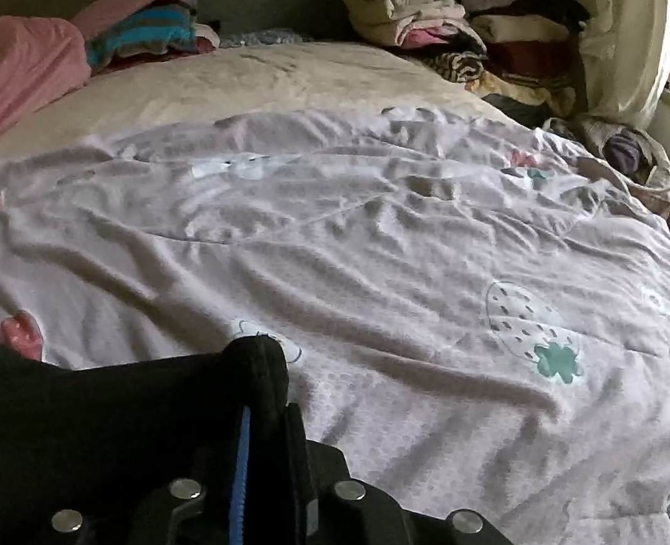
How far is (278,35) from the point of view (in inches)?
53.41

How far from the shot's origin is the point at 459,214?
268 mm

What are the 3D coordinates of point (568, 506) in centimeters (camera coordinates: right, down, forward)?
(9.9, 8.6, 11.0)

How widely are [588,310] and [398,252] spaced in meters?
0.131

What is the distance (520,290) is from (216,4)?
169.8 cm

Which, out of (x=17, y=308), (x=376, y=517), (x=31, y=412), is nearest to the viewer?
(x=376, y=517)

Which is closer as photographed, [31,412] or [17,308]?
[31,412]

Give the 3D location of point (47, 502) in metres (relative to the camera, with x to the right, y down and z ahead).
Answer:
(-0.090, 0.073, 0.080)

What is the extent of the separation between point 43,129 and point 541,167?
824mm

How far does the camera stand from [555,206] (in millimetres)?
308

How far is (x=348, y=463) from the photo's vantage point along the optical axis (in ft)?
0.412

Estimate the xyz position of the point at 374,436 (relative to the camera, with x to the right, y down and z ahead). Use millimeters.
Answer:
(17, 61, 135)

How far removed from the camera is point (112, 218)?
242mm

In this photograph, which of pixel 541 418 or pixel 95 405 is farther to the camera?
pixel 541 418

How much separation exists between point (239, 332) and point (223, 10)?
1.693 meters

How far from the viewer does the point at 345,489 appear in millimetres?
67

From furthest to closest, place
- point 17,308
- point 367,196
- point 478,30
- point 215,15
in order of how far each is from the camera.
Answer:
point 215,15, point 478,30, point 367,196, point 17,308

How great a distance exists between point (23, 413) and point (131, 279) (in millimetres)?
99

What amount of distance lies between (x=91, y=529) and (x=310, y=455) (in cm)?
5.1

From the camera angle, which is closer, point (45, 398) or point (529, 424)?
point (45, 398)

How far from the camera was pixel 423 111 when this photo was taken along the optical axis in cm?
46.3

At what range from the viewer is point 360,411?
14.3 cm

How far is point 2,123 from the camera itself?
0.605 meters
